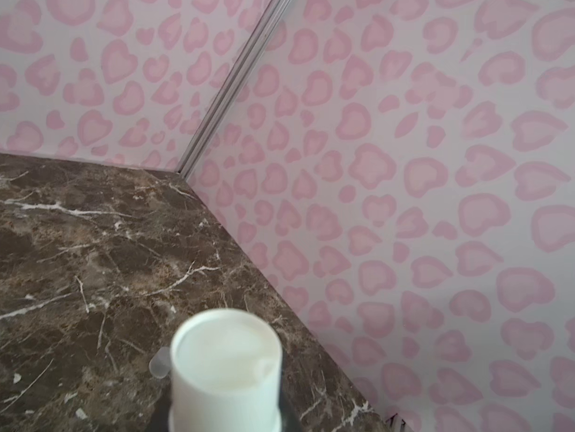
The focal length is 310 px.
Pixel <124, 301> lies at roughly 395 mm from the camera.
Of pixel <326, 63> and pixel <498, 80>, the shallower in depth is pixel <498, 80>.
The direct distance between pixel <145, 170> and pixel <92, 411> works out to 519 mm.
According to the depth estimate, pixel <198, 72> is 694 mm from the camera.
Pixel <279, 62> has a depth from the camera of 757 mm.
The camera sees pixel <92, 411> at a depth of 278 mm.
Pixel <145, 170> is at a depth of 691 mm.
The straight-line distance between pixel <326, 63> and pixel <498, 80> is 303 mm.
